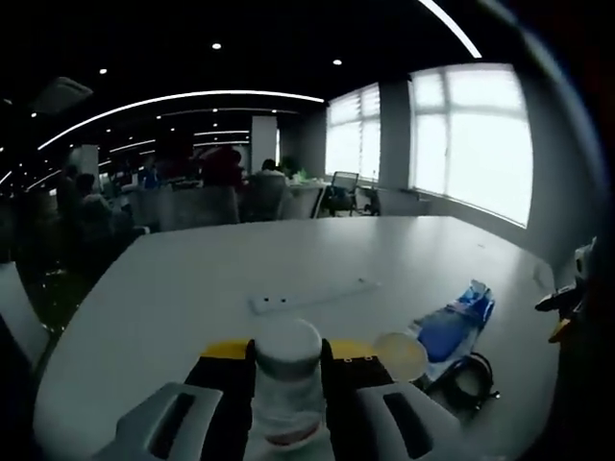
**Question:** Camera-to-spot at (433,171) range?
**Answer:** The depth is 2.2 metres.

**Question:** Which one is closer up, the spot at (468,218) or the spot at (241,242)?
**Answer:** the spot at (241,242)

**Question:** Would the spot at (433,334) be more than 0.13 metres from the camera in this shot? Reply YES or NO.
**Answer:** YES

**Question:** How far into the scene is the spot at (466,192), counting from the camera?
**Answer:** Approximately 1.8 metres.

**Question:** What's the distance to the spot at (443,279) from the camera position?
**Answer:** Approximately 0.4 metres.

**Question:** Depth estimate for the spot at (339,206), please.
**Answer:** The spot at (339,206) sits about 3.0 metres away.

